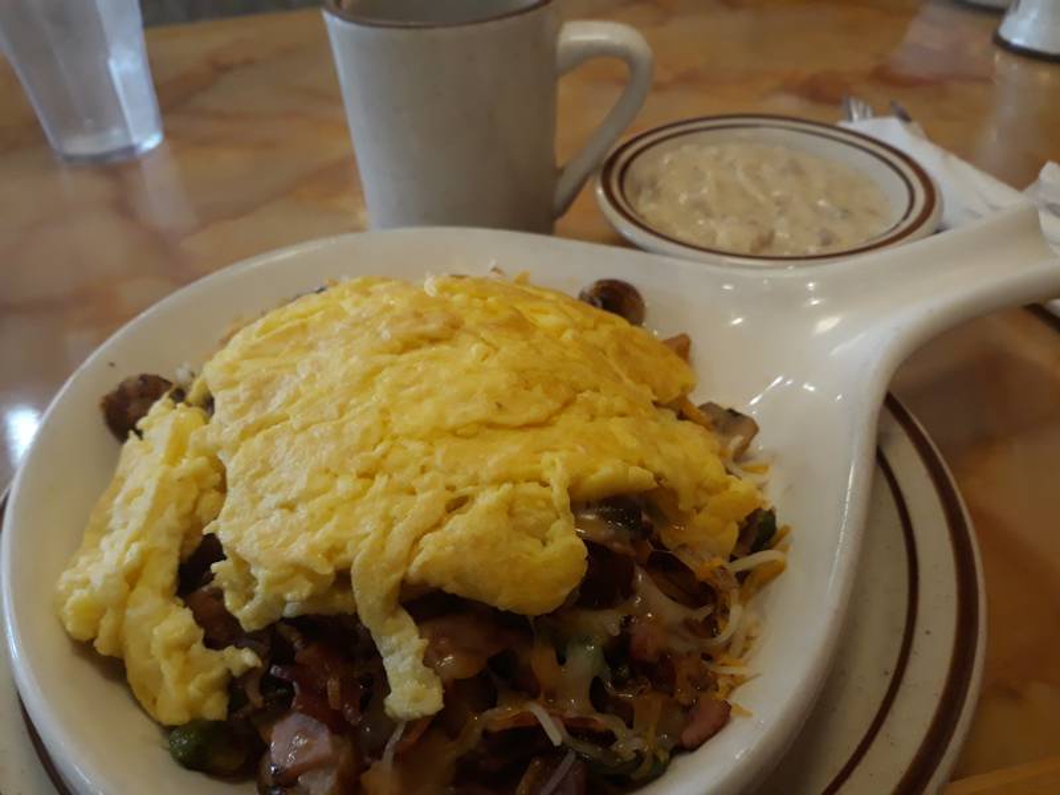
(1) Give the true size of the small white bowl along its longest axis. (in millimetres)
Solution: Looks like 120 mm.
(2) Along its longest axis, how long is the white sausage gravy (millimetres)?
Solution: 93 mm end to end.
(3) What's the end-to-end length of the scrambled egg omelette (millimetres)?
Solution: Around 167 mm long.
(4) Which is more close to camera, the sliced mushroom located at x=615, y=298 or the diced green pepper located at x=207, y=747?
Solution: Pretty sure it's the diced green pepper.
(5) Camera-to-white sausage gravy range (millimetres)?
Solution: About 501 mm.
